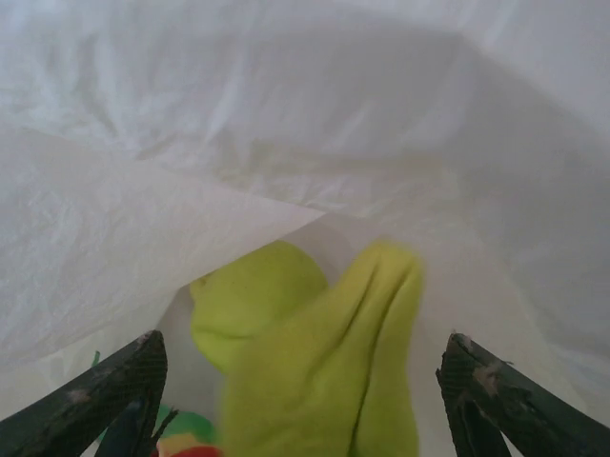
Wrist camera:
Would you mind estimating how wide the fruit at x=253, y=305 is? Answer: Approx. 3.6 centimeters
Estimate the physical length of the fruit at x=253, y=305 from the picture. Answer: Approx. 6.7 centimeters
